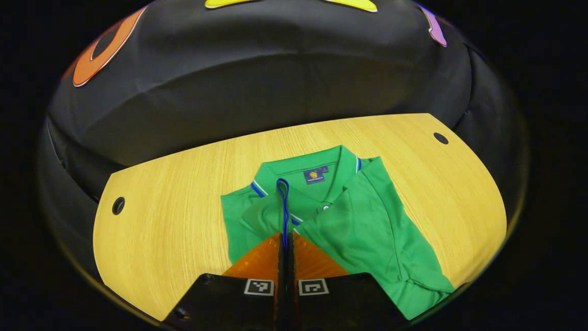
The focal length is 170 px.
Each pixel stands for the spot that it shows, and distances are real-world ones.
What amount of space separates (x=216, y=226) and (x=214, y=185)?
0.083 metres

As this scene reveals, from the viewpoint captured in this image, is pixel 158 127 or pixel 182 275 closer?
pixel 182 275

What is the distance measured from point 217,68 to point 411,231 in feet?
1.348

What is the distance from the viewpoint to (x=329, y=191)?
0.727 ft

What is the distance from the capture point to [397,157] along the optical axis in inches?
10.26

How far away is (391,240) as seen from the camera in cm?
16.0

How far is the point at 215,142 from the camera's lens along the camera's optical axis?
1.074ft

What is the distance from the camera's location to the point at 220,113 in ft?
0.939

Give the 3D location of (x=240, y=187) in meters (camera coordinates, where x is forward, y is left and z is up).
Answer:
(0.242, 0.082, -0.038)

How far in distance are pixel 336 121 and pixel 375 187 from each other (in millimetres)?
199

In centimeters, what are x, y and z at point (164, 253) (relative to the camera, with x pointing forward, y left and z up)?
(15.2, 19.4, -14.7)

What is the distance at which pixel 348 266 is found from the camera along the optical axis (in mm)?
143

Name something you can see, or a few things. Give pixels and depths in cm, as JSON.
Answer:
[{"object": "collar", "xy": [315, 169], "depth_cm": 25.2}, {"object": "table", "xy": [167, 223], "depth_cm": 19.0}, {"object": "green shirt", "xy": [372, 228], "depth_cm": 17.4}]

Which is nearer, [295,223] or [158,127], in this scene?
[295,223]

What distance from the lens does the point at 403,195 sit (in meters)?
0.203

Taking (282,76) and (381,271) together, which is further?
(282,76)

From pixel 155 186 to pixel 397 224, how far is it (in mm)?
429

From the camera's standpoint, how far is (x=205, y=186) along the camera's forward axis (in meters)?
0.245
